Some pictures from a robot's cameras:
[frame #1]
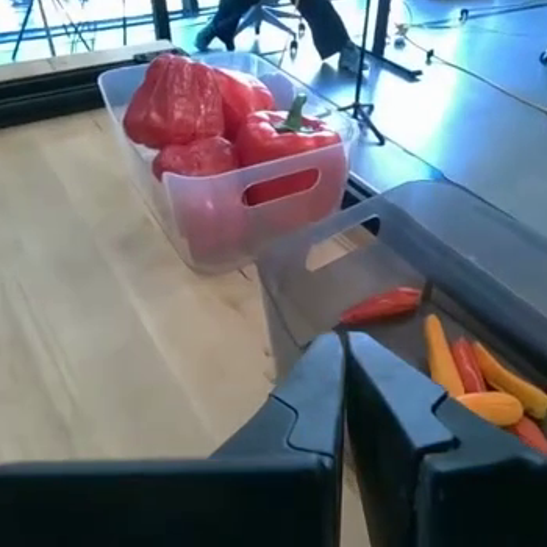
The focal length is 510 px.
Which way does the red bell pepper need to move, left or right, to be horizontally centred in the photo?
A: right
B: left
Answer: A
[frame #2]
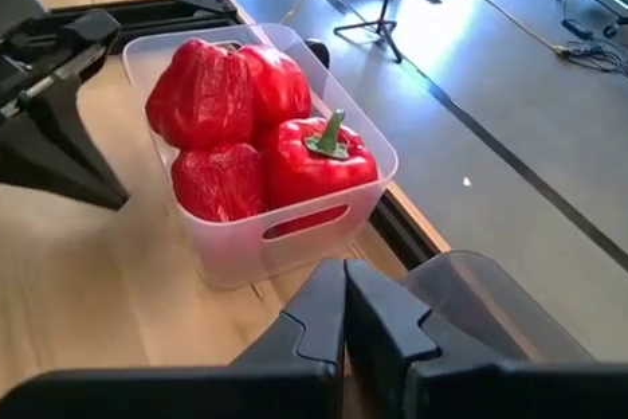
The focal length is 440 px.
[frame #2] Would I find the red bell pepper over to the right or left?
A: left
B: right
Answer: A
